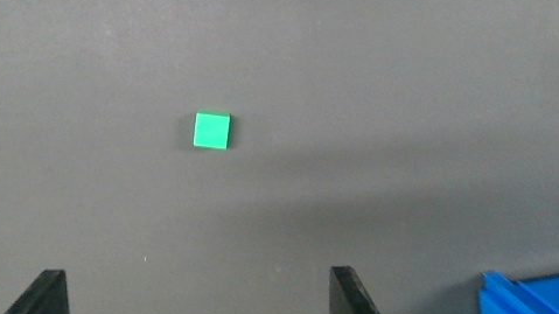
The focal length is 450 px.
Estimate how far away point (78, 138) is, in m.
0.518
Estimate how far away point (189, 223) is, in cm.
53.3
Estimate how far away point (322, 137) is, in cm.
52.0
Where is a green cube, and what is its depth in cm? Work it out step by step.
Location: (212, 130)
Opposite edges: (210, 149), (214, 112)
Apparent size = sqrt((214 - 210)^2 + (149 - 112)^2) = 37 px
Actual size: about 4.0 cm
Depth = focal length * actual size / apparent size = 450 * 4.0 / 37 = 48.6 cm
